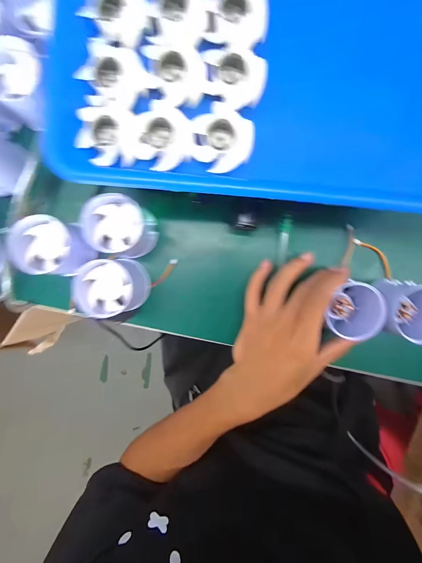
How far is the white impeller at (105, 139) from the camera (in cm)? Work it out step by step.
Endpoints: (75, 138), (132, 138)
Physical span ≈ 4.3 cm
Span in pixels = 132 − 75 = 57 px
Focal length ≈ 260 px
Distance from the camera = focal length × physical span ÷ span in pixels = 260 × 4.3 ÷ 57 = 19.6 cm
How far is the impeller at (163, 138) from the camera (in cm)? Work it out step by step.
Endpoints: (163, 106), (163, 171)
Physical span ≈ 4.9 cm
Span in pixels = 171 − 106 = 65 px
Distance from the camera = focal length × physical span ÷ span in pixels = 260 × 4.9 ÷ 65 = 19.6 cm
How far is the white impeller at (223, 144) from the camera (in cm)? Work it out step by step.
Endpoints: (221, 107), (221, 174)
Physical span ≈ 5.0 cm
Span in pixels = 174 − 107 = 67 px
Distance from the camera = focal length × physical span ÷ span in pixels = 260 × 5.0 ÷ 67 = 19.4 cm
